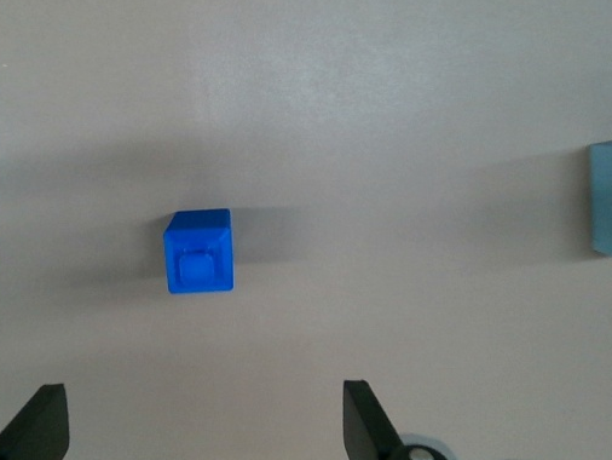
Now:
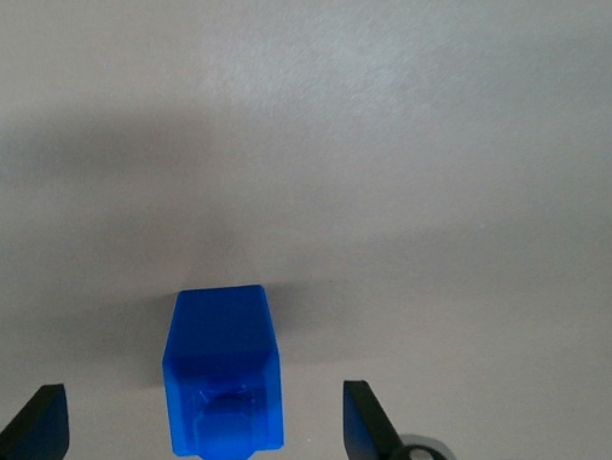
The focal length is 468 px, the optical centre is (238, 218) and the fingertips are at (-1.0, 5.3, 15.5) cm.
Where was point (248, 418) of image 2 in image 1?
[211, 260]
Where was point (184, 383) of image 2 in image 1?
[175, 243]
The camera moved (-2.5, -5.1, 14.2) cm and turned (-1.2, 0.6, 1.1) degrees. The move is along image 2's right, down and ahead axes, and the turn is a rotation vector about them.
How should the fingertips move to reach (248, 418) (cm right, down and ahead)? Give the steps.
Match in image 1: (211, 260)
Lens distortion: small
Corrected for the turn = (211, 260) rotated by (1.2, -0.6, -1.1) degrees = (207, 251)
Shift in y = 251 − 418 = -167 px
Pixels from centre = 251 − 218 = 33 px
Depth = (focal length × move down − pixels from centre × move ahead) / shift = (468 × (-5.1) − 33 × 14.2) / (-167) = (-2386.8 − 468.6) / (-167) = -2855.4 / (-167) = 17.1 cm
Right of the camera = (x − centre x) × depth / focal length = (248 − 238) × 17.1 / 468 = 0.4 cm
Down from the camera = (y − centre y) × depth / focal length = (418 − 218) × 17.1 / 468 = 7.3 cm
From the fingertips = (right, down, depth) − fingertips = (0.4, 7.3, 17.1) − (-1.0, 5.3, 15.5) = (1.4, 2.0, 1.6) cm
Would closing now pinch that exact spot? no
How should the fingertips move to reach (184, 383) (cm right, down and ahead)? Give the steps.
Match in image 1: (175, 243)
Lens distortion: small
Corrected for the turn = (175, 243) rotated by (1.2, -0.6, -1.1) degrees = (170, 234)
Shift in y = 234 − 383 = -149 px
Pixels from centre = 234 − 218 = 16 px
Depth = (focal length × move down − pixels from centre × move ahead) / shift = (468 × (-5.1) − 16 × 14.2) / (-149) = (-2386.8 − 227.2) / (-149) = -2614 / (-149) = 17.5 cm
Right of the camera = (x − centre x) × depth / focal length = (184 − 238) × 17.5 / 468 = -2.0 cm
Down from the camera = (y − centre y) × depth / focal length = (383 − 218) × 17.5 / 468 = 6.2 cm
From the fingertips = (right, down, depth) − fingertips = (-2.0, 6.2, 17.5) − (-1.0, 5.3, 15.5) = (-1.0, 0.9, 2.0) cm
Would closing now pinch that exact spot? no
